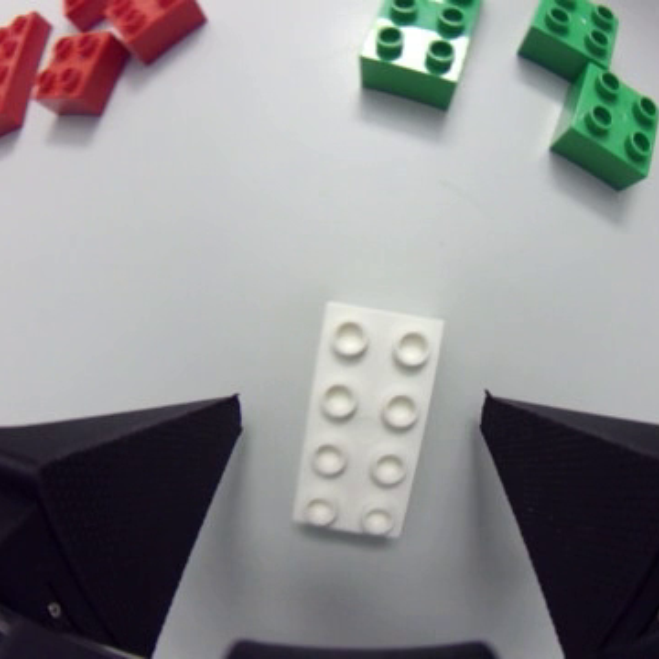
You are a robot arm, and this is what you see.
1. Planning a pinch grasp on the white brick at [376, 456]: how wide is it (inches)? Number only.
1.2
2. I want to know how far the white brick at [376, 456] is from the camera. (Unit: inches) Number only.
4.0
